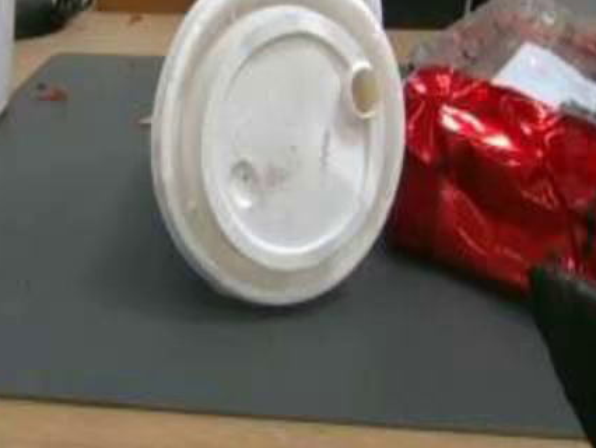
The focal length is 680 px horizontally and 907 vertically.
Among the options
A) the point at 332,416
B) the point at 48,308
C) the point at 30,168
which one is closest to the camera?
the point at 332,416

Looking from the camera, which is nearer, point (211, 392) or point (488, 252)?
point (211, 392)

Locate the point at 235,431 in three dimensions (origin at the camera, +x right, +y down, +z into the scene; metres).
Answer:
(-0.018, 0.044, 0.193)

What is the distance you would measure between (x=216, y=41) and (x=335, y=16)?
40 millimetres

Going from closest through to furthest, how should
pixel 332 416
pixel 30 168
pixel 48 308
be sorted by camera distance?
1. pixel 332 416
2. pixel 48 308
3. pixel 30 168

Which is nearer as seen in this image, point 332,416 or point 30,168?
point 332,416

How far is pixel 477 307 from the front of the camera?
25.8cm

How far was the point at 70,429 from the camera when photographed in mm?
188

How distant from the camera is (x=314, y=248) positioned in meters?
0.234

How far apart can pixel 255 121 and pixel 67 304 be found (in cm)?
8.6

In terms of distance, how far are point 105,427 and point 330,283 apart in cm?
9.0

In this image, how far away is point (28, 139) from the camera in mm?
385

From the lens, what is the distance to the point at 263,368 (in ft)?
0.714

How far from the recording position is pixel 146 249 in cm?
28.0

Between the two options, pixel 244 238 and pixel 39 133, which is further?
pixel 39 133

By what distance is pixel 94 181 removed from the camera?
338mm

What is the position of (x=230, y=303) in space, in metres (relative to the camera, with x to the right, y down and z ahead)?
(-0.025, 0.022, 0.250)

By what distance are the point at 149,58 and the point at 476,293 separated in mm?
371

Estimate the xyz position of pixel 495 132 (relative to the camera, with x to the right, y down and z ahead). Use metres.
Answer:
(0.072, -0.025, 0.271)

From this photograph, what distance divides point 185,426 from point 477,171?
13.5 centimetres

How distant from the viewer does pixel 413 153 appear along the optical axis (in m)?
0.275

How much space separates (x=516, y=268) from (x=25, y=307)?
177 millimetres

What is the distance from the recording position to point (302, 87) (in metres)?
0.227
